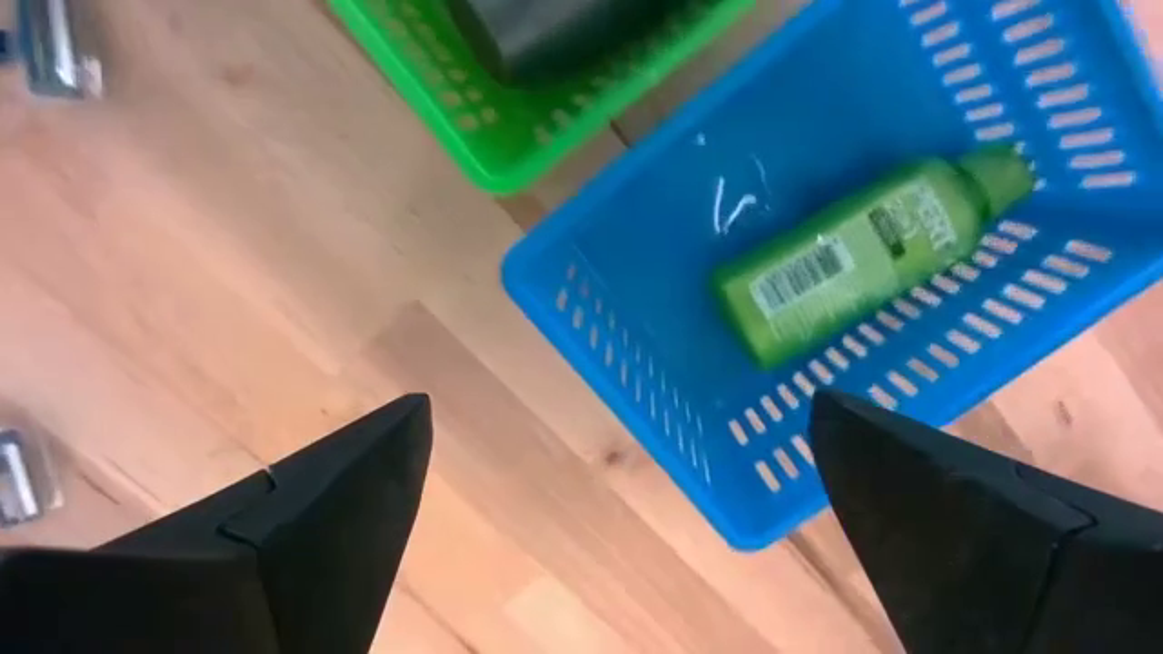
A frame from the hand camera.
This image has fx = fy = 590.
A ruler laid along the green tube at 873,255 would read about 3.8 in.
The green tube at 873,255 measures 1.3 in across.
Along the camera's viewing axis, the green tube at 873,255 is 6.9 in out.
